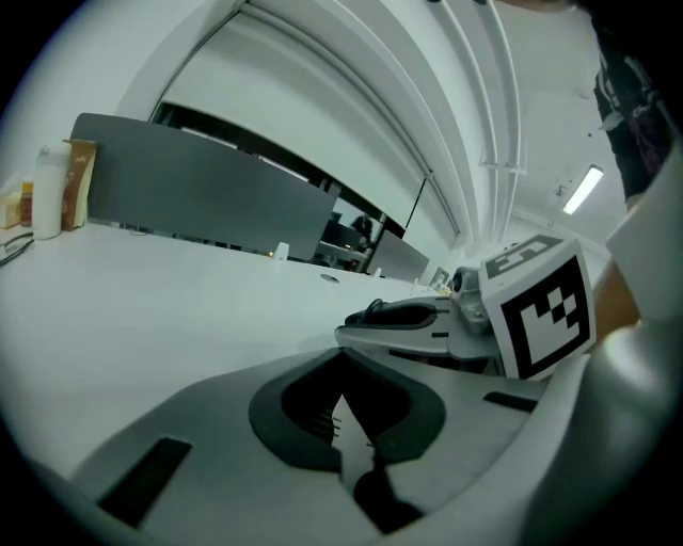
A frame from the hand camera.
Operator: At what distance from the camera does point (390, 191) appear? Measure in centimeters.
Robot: 107.8 cm
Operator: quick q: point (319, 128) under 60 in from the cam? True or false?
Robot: true
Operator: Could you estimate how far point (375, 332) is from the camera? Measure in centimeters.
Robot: 12.1 cm
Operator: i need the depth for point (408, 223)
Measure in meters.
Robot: 1.381 m
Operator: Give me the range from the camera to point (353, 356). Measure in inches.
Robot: 3.8 in
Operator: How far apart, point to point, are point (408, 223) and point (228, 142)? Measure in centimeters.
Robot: 142.7 cm
